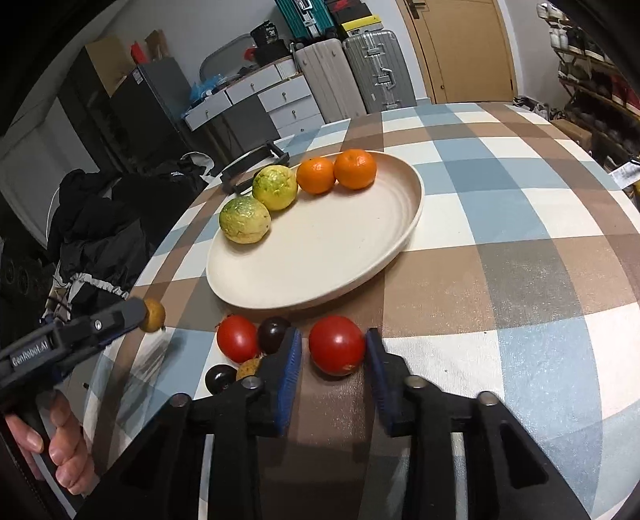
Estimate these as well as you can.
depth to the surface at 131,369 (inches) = 8
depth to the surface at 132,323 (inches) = 5
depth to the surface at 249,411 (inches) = 3
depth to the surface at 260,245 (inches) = 10
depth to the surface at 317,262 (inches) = 8
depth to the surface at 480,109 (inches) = 13
